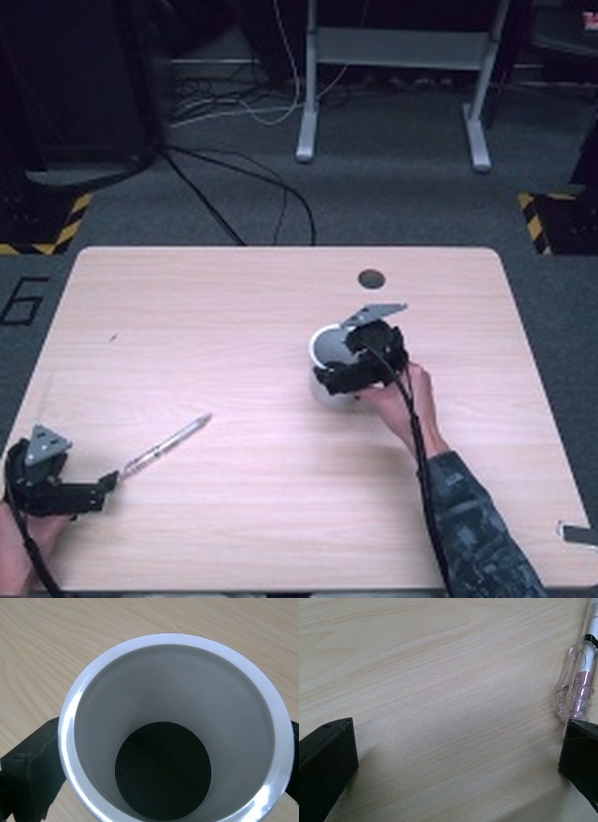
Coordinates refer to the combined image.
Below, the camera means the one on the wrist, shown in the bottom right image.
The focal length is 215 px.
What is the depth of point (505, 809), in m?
0.090
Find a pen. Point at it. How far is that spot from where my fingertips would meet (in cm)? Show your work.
Where the fingertips would meet: pixel (458, 730), depth ≈ 11.4 cm
Pen: pixel (584, 661), depth ≈ 11.1 cm
Forward = object depth − fingertip depth = 11.1 − 11.4 = -0.3 cm
Right of the fingertips ≈ 6.6 cm
Down from the fingertips ≈ -3.6 cm
Distance = √(forward² + right² + down²) = √((-0.3)² + 6.6² + (-3.6)²) = 7.5 cm
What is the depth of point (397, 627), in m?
0.137
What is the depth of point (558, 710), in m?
0.105
